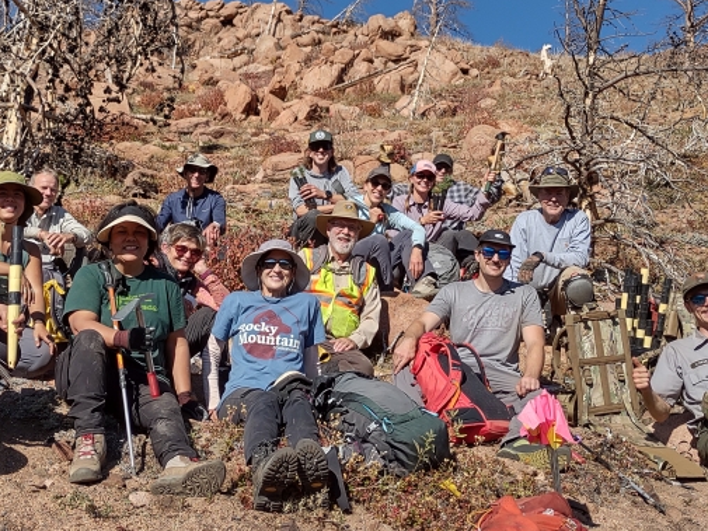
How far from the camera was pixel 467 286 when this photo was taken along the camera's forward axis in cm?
595

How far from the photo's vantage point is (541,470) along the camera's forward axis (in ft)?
17.0

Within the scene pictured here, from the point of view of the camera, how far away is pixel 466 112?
2120 cm

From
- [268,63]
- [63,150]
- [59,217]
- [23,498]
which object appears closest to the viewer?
[23,498]

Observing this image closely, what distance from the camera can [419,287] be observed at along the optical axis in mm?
8072

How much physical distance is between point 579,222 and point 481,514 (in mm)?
3492

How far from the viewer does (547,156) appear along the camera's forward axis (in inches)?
426

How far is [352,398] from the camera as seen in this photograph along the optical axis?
5.02 metres

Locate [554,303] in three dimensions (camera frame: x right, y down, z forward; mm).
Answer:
(1497, 274, 6685)

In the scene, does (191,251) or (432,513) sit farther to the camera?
(191,251)

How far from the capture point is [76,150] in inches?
367

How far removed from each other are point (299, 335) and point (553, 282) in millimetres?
2353

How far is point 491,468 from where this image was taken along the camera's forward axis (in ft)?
16.5

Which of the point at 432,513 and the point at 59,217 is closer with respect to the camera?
the point at 432,513

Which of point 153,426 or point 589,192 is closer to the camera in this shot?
point 153,426

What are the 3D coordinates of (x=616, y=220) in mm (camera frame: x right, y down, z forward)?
(2903, -513, 9865)

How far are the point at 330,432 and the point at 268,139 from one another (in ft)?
45.7

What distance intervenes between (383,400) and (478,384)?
0.94 meters

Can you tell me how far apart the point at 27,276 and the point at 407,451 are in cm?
253

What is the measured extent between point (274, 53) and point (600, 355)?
25.5 metres

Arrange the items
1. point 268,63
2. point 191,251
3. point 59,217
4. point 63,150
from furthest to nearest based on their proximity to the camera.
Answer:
1. point 268,63
2. point 63,150
3. point 59,217
4. point 191,251

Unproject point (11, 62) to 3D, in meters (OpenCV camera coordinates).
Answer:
(-3.21, -1.90, 7.87)

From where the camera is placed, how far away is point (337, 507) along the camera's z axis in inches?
178
